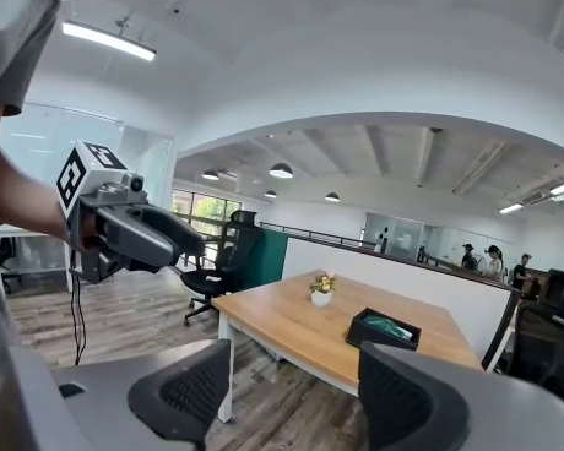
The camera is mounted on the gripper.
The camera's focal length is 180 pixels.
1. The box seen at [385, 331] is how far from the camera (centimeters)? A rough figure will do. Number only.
43
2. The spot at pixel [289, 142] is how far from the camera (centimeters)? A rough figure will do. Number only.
540
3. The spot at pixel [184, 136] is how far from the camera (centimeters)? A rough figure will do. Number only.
348
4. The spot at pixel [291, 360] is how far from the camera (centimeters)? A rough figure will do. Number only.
46
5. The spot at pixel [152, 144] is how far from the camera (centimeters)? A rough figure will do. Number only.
382
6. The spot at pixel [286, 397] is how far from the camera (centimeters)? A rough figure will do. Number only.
91
